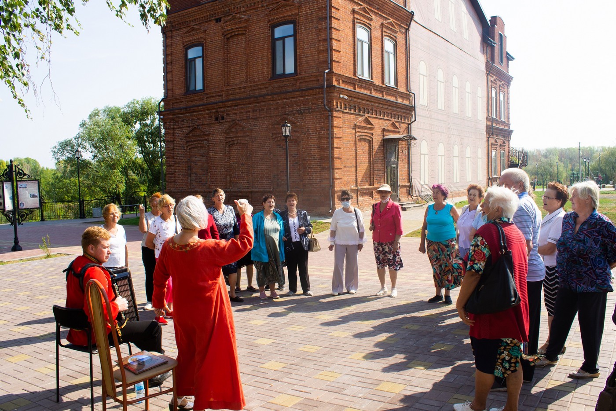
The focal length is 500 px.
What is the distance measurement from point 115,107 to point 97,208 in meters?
19.5

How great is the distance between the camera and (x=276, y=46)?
21.7 metres

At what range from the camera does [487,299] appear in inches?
149

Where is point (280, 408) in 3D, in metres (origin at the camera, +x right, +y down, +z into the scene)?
(-0.23, 1.76, 4.30)

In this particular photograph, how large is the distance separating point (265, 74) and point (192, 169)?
6.52 meters

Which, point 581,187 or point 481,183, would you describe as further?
point 481,183

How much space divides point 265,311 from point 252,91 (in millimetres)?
16269

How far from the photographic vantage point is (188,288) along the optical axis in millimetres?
3842

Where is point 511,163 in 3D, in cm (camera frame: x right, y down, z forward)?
(1834, -375, 4462)

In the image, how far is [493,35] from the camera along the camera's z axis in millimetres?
38719

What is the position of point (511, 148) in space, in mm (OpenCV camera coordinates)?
(18693, -5182, 45375)

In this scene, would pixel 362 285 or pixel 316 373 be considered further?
pixel 362 285

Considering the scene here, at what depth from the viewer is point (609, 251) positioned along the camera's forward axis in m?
4.61

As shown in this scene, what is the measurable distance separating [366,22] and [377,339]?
18.8m

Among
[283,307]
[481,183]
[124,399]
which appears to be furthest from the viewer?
[481,183]

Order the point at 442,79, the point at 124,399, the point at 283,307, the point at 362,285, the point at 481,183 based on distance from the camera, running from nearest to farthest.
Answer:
the point at 124,399 < the point at 283,307 < the point at 362,285 < the point at 442,79 < the point at 481,183

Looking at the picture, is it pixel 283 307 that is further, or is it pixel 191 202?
pixel 283 307

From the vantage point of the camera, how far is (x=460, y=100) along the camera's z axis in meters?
33.3

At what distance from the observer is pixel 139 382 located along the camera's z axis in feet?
13.0

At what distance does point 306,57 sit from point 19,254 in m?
13.0

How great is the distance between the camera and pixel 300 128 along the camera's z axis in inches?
835

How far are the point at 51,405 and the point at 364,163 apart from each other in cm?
1900

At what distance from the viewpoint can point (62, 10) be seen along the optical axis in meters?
7.56
